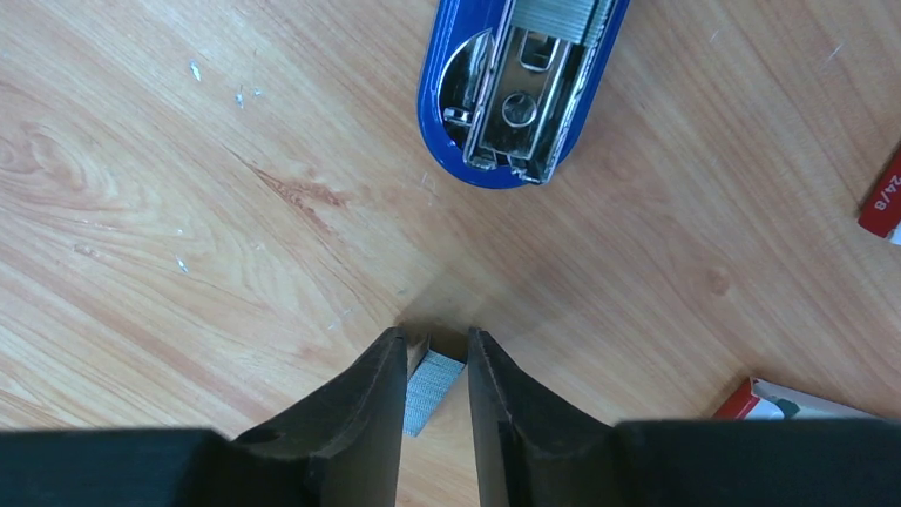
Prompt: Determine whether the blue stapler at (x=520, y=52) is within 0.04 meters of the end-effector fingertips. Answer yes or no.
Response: No

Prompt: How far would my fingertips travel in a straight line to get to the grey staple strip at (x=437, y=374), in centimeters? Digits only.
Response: 1.2

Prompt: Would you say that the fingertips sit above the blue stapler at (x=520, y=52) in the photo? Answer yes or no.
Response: No

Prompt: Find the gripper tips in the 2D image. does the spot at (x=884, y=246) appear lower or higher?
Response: Higher

